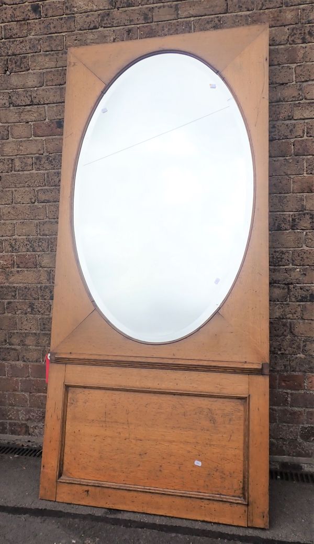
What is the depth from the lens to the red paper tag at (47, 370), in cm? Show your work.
Edge pixels: (47, 353), (46, 383)
Physical span across the view ≈ 12.9 cm
Span in the image = √((47 − 46)² + (383 − 353)²) = 30 px
Focal length ≈ 400 px
Distance = focal length × physical span ÷ span in the image = 400 × 12.9 ÷ 30 = 172.0 cm
